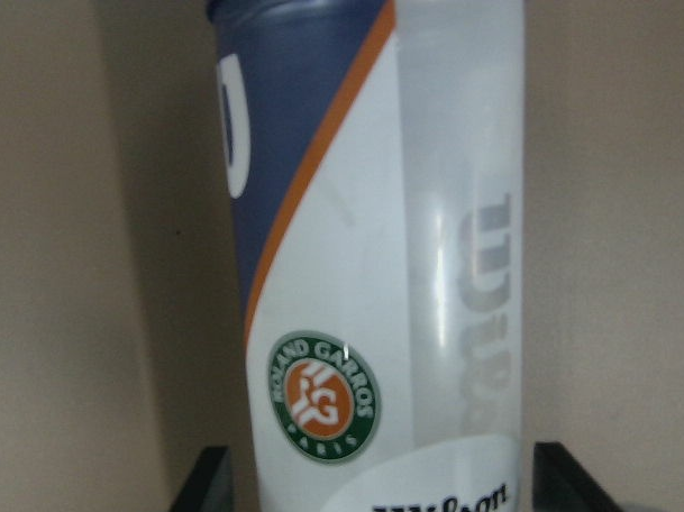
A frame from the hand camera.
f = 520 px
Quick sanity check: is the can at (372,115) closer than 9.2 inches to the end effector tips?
yes
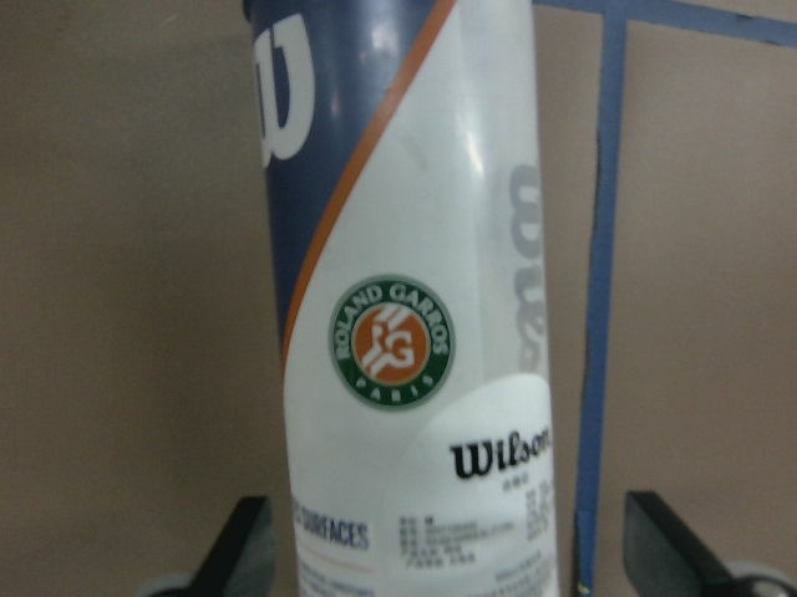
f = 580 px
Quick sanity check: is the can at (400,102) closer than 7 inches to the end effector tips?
yes
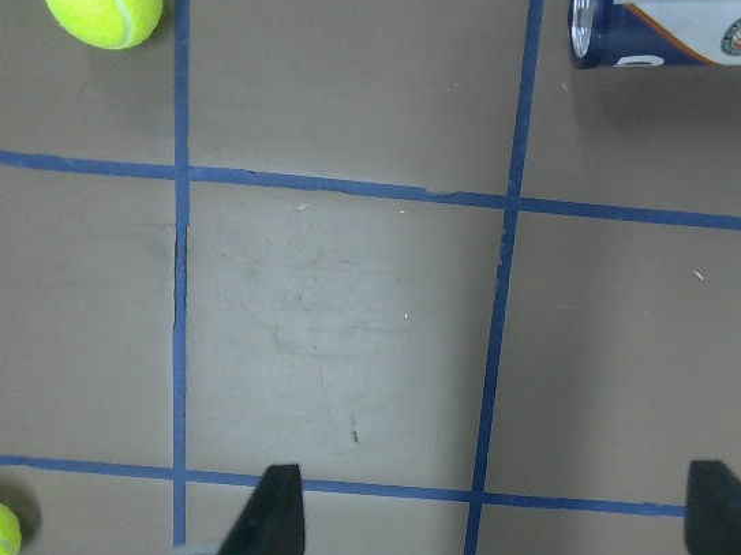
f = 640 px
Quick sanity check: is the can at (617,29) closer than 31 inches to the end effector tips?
yes
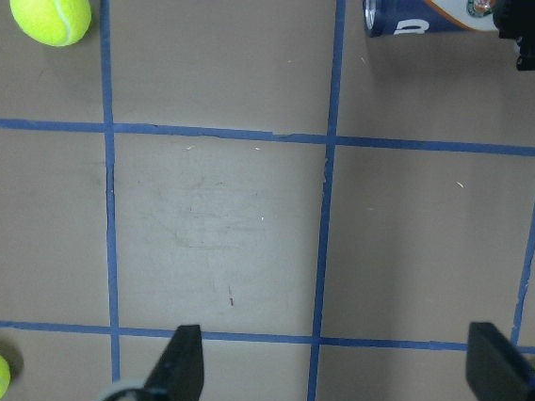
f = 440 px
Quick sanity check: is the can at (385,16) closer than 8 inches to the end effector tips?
no
